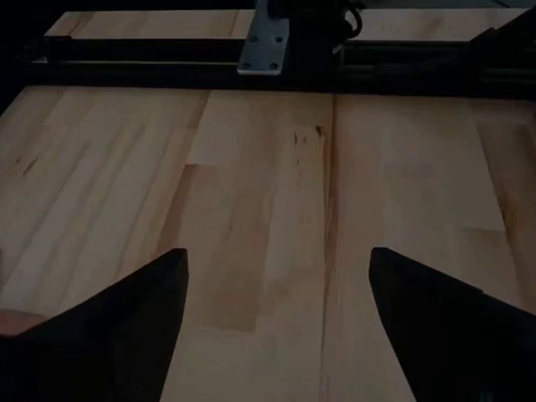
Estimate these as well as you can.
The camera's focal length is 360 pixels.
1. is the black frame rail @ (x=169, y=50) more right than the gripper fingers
Nope.
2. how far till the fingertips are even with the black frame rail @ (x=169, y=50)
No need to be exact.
40 cm.
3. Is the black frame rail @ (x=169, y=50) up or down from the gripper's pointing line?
Up.
